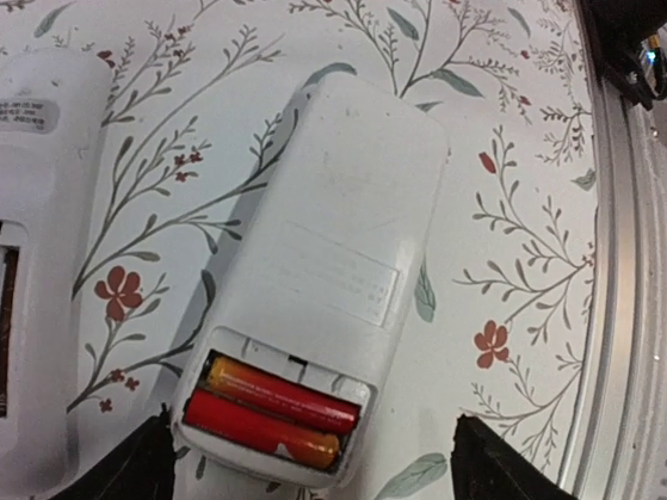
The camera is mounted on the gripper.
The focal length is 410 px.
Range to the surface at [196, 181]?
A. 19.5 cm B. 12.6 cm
B.
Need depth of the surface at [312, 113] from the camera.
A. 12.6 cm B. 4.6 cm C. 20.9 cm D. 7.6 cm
A.
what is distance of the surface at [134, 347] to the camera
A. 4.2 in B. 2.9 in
A.
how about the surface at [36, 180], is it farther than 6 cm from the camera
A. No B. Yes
B.
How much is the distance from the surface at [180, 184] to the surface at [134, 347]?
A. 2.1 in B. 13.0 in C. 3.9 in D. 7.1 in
A.
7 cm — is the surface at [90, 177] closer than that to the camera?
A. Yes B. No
B.
